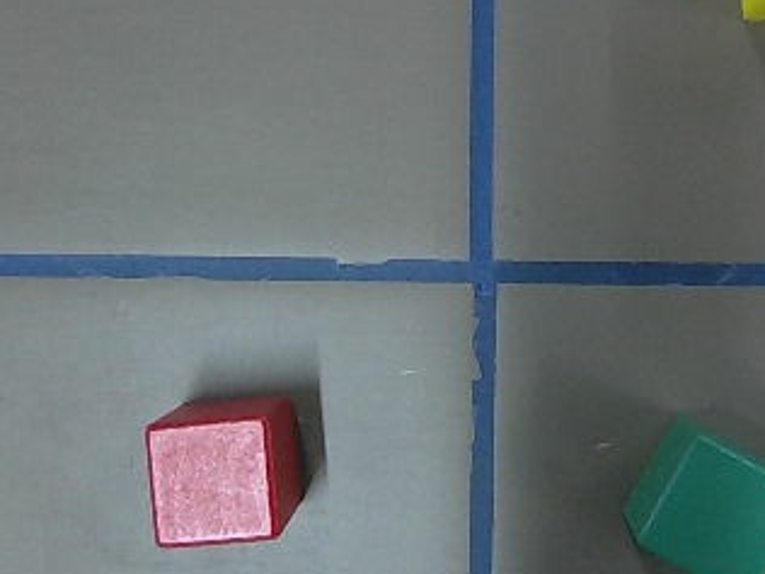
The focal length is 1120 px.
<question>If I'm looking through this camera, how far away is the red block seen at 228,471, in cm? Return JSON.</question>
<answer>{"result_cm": 43.1}</answer>
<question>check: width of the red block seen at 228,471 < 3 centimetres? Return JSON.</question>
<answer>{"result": false}</answer>
